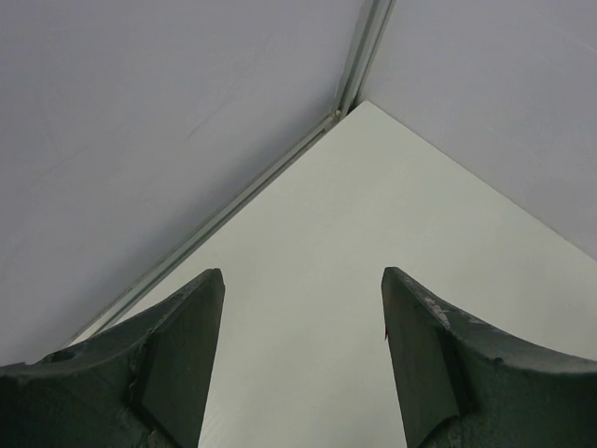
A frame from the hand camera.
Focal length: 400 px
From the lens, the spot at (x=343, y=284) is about 51 cm away.
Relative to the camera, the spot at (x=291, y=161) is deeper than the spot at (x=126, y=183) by 24 cm.
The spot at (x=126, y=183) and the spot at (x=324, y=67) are 32 cm apart.
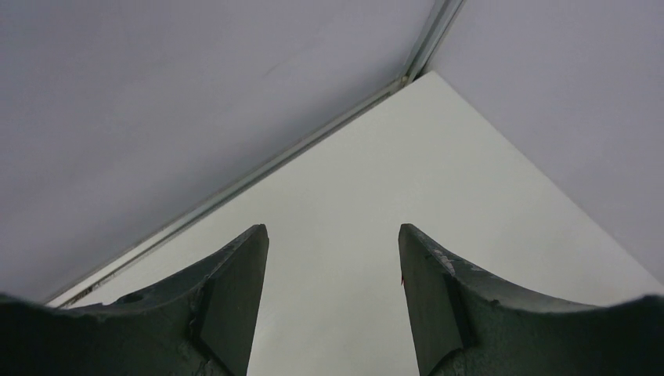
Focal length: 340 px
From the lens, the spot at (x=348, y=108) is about 57 cm away.
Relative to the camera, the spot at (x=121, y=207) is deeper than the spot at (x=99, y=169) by 6 cm.
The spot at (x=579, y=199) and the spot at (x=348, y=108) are 40 cm apart.
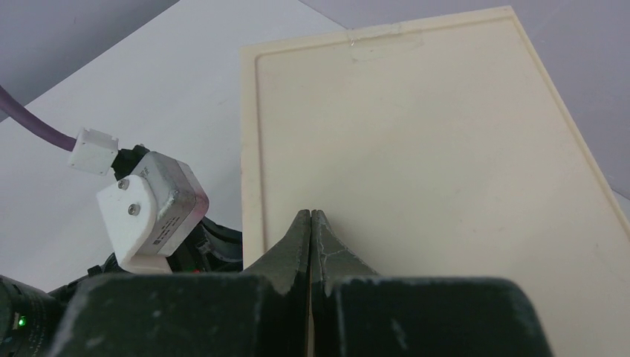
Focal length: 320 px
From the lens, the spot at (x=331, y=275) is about 8 cm away.
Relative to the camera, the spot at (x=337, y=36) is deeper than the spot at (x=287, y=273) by 11 cm.
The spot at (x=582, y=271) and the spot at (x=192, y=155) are 43 cm apart.
